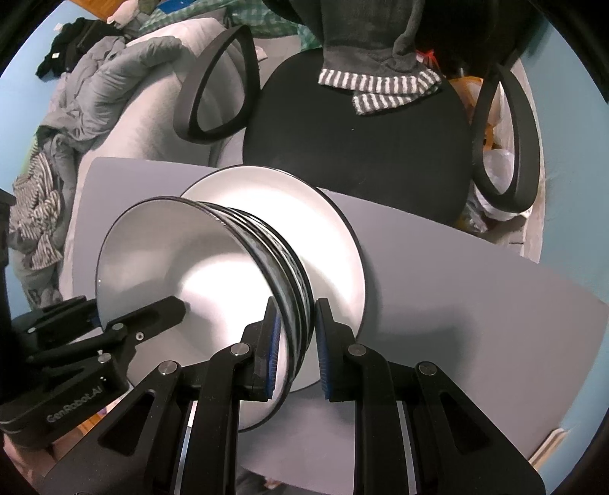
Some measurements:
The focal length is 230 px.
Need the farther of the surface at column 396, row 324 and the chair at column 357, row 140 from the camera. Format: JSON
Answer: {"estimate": "chair at column 357, row 140"}
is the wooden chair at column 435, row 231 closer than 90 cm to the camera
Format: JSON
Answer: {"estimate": null}
